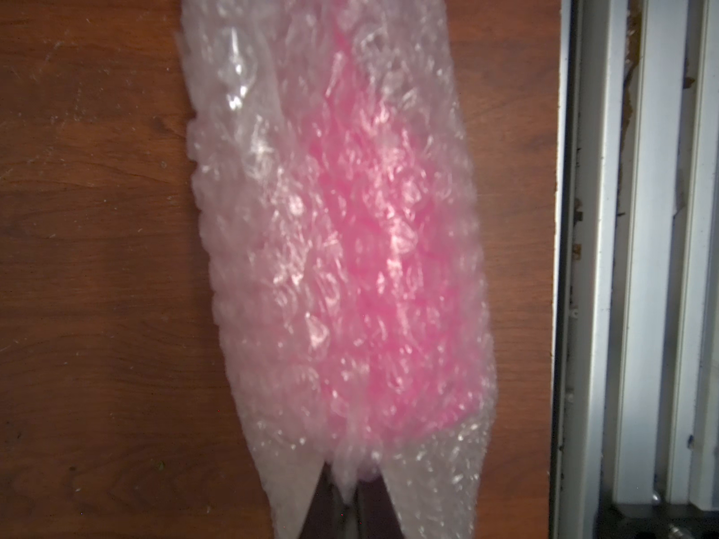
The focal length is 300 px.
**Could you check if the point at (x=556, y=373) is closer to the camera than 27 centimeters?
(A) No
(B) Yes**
(B) Yes

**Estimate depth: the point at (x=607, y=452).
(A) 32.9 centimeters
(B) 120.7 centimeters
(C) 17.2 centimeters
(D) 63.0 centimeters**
(C) 17.2 centimeters

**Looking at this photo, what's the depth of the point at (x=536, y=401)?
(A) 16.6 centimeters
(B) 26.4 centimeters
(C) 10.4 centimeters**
(A) 16.6 centimeters

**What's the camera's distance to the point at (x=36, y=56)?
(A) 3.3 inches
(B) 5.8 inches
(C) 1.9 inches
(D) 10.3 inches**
(B) 5.8 inches

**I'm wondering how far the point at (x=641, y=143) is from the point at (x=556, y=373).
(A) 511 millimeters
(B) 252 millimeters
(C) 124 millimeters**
(C) 124 millimeters

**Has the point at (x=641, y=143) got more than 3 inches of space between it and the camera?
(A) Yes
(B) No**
(A) Yes

